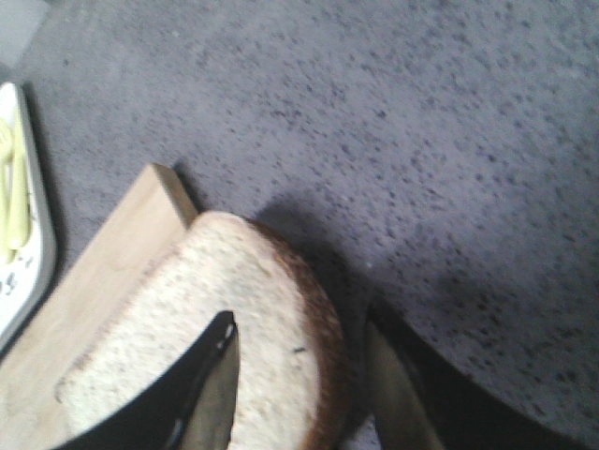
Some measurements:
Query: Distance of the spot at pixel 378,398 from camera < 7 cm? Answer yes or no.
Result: No.
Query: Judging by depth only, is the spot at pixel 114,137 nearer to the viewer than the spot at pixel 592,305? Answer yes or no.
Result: No.
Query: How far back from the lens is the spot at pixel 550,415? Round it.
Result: The camera is 13 cm from the spot at pixel 550,415.
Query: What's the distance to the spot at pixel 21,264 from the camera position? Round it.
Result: That's 36 cm.
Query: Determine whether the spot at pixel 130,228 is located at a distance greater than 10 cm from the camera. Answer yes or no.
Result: Yes.
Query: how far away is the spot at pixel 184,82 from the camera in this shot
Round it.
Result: The spot at pixel 184,82 sits about 29 cm away.
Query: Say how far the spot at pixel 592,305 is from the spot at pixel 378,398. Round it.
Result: That's roughly 7 cm.
